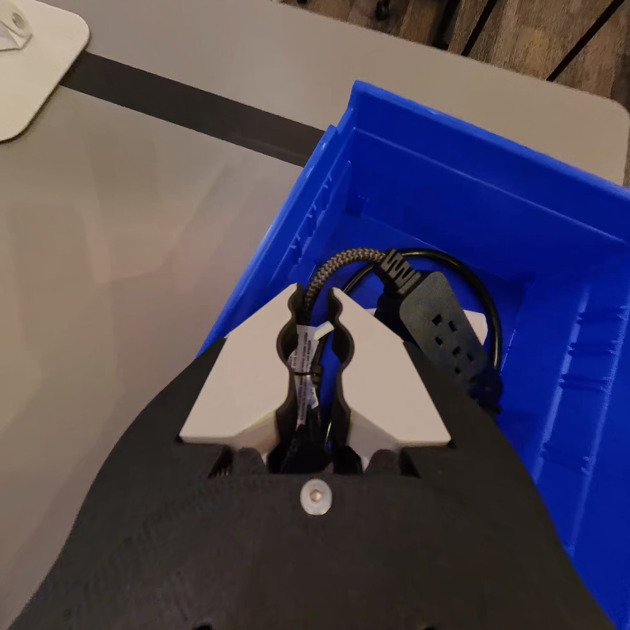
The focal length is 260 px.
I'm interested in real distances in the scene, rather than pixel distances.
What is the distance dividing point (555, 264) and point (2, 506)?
0.458 meters

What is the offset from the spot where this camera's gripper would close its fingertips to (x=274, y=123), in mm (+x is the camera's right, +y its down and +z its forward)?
(-41, -179, 115)

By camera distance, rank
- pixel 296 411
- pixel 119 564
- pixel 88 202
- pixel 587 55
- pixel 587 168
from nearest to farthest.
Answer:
pixel 119 564, pixel 296 411, pixel 88 202, pixel 587 168, pixel 587 55

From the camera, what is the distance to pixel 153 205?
0.247 meters

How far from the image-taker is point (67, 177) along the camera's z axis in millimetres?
249

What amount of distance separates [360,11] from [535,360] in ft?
5.842

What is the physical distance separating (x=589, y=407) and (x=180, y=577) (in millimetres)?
212

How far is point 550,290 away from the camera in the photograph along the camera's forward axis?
8.47 inches

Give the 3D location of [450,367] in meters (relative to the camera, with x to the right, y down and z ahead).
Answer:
(0.083, 0.032, 0.161)

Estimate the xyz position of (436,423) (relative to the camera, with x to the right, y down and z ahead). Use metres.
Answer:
(0.031, 0.028, 0.067)

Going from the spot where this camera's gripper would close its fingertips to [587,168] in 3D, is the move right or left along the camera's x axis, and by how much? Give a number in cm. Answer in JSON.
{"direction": "right", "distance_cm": 27.5}

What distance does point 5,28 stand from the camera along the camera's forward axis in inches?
10.46

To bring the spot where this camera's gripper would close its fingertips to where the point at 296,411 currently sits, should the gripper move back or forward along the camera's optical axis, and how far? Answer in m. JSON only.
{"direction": "back", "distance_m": 0.070}

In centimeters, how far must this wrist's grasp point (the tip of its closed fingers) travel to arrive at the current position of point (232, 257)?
12.2

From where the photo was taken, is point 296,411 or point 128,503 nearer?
point 128,503

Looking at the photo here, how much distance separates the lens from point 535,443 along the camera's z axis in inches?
6.76

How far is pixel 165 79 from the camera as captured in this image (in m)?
0.273

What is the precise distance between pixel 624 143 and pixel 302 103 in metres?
0.337

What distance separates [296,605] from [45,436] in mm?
274

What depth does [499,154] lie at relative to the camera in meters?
0.153

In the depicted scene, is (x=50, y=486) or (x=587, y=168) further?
(x=587, y=168)

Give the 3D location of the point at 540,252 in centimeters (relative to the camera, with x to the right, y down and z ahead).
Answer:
(17.1, -4.8, 20.1)

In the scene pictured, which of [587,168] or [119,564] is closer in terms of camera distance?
[119,564]

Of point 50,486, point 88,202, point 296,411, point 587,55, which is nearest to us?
point 296,411

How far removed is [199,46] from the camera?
283mm

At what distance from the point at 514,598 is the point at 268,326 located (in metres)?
0.086

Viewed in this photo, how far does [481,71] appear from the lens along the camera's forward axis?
287mm
